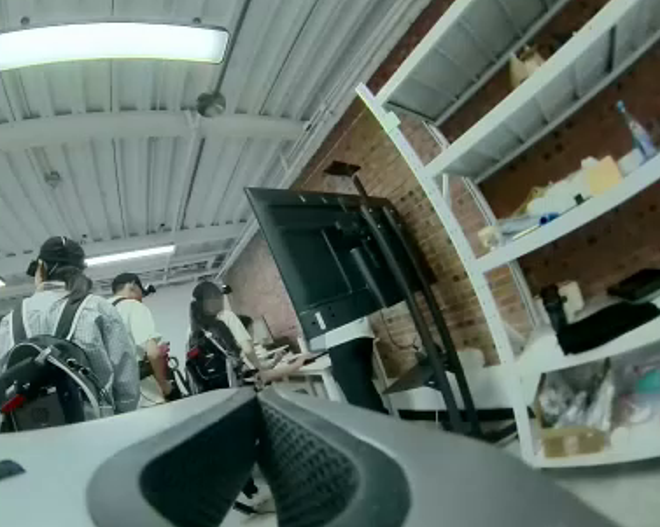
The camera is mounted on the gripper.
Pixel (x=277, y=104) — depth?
It's roughly 7.0 feet from the lens.
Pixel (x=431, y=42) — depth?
It's roughly 3.0 feet from the lens.
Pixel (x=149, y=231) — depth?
It's roughly 9.7 feet from the lens.
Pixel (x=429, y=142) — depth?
It's roughly 5.5 feet from the lens.
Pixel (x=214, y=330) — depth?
It's roughly 4.6 feet from the lens.
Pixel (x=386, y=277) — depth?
It's roughly 4.4 feet from the lens.
